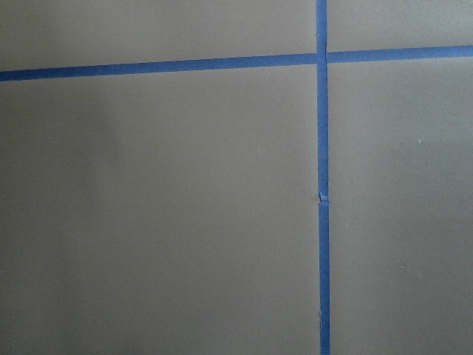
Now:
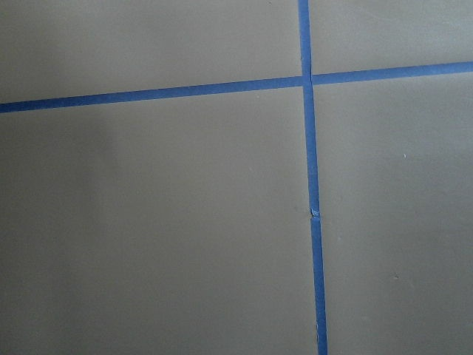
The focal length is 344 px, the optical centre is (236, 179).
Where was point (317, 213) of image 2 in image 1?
[325, 198]
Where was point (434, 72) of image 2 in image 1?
[455, 54]
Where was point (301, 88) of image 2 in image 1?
[315, 66]
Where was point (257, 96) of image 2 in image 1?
[268, 73]
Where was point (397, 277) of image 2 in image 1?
[404, 266]
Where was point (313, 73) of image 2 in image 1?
[328, 51]
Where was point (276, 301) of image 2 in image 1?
[280, 286]
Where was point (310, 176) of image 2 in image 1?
[320, 159]
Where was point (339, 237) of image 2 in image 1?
[347, 223]
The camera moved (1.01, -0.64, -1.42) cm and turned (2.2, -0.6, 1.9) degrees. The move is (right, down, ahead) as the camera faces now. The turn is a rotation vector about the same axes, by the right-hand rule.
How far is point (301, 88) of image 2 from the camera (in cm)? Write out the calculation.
In image 1: (315, 66)
Lens distortion: small
Without the rotation = (315, 66) rotated by (-2.2, 0.6, -1.9) degrees = (314, 78)
Shift in x = 314 - 301 = 13 px
Pixels from centre = 314 - 236 = 78 px
Depth = (focal length × move right - pixels from centre × move ahead) / shift = (344 × 1.01 - 78 × (-1.42)) / 13 = (347.44 - (-110.76)) / 13 = 458.2 / 13 = 35.2 cm
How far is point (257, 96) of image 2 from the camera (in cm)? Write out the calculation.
In image 1: (268, 73)
Lens distortion: small
Without the rotation = (268, 73) rotated by (-2.2, 0.6, -1.9) degrees = (268, 86)
Shift in x = 268 - 257 = 11 px
Pixels from centre = 268 - 236 = 32 px
Depth = (focal length × move right - pixels from centre × move ahead) / shift = (344 × 1.01 - 32 × (-1.42)) / 11 = (347.44 - (-45.44)) / 11 = 392.88 / 11 = 35.7 cm
